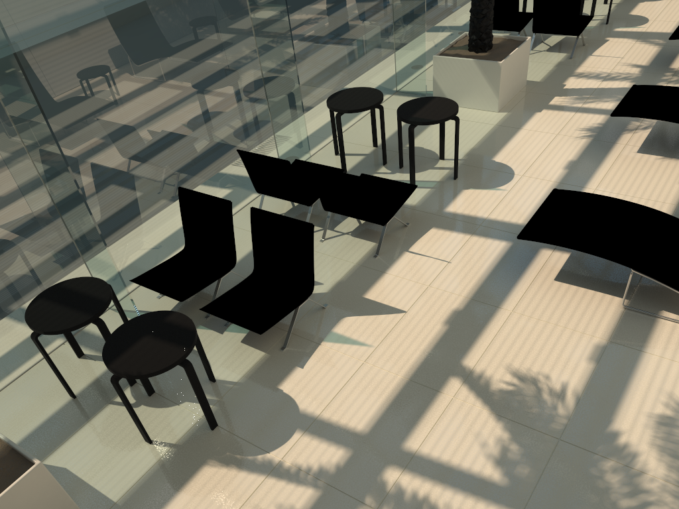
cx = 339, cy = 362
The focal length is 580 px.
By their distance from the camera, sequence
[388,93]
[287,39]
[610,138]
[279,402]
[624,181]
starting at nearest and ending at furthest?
[279,402], [287,39], [624,181], [610,138], [388,93]

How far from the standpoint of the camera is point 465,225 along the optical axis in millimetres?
6092

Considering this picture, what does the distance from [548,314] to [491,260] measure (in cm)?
92

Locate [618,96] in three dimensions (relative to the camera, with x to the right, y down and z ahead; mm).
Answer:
(3782, -3604, 7841)

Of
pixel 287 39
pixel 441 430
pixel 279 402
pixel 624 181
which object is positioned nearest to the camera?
pixel 441 430

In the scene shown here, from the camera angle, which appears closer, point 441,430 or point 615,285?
point 441,430

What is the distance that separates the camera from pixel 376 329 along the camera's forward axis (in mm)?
5114

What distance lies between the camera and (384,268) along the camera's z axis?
5.74 metres

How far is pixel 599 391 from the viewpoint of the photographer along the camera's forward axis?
435cm

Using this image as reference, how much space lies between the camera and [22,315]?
16.6 ft

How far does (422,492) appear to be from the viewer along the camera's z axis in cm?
391

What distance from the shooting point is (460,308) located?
5.18 m

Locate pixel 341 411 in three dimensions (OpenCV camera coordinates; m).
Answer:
(0.01, 0.38, 4.50)

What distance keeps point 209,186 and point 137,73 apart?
1392 mm

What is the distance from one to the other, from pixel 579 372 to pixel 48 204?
4.58 meters

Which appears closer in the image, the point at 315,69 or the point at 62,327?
the point at 62,327

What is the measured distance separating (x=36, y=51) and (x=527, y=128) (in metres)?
5.70

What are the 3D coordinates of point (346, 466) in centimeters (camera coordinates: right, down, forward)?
(5, 75, 414)

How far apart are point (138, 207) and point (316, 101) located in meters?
2.98

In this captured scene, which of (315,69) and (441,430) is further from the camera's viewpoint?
(315,69)

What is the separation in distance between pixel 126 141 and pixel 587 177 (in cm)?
487

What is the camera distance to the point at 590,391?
4.36 m

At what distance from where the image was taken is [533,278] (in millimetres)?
5364
